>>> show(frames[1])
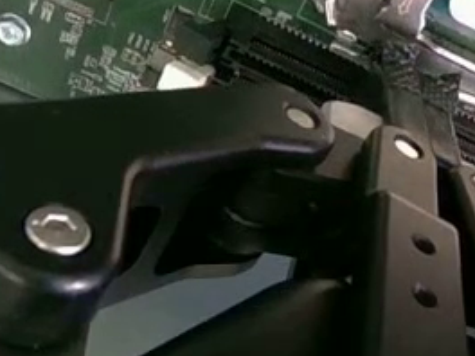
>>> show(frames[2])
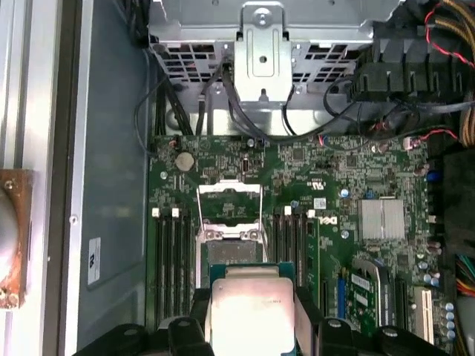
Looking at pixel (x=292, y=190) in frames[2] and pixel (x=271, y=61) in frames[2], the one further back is pixel (x=292, y=190) in frames[2].
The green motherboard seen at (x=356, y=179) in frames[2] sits 32 centimeters from the camera.
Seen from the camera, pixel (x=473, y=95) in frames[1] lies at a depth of 15 centimeters.
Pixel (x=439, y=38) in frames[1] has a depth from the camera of 14 centimeters.
